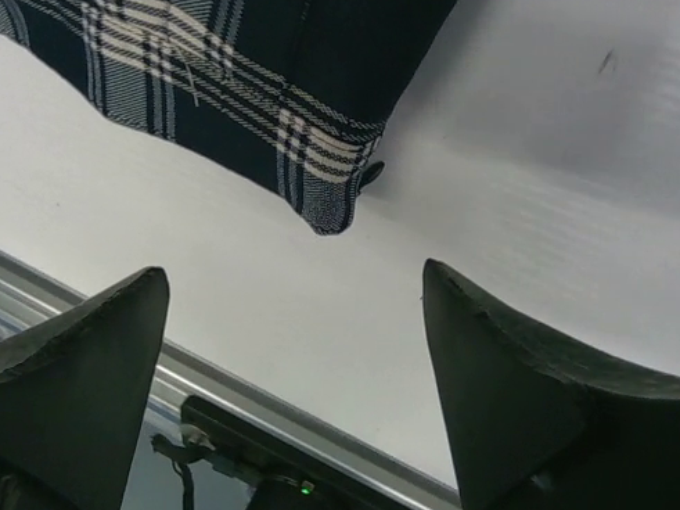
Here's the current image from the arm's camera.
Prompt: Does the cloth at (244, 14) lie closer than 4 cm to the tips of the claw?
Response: no

